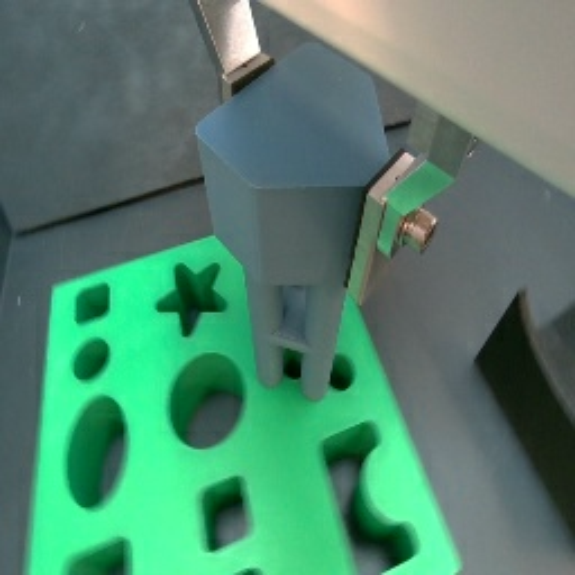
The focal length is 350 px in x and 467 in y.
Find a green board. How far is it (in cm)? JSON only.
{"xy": [138, 351], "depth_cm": 25.7}
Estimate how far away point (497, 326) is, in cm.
26.8
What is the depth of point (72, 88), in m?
0.368
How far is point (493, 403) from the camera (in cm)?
28.4
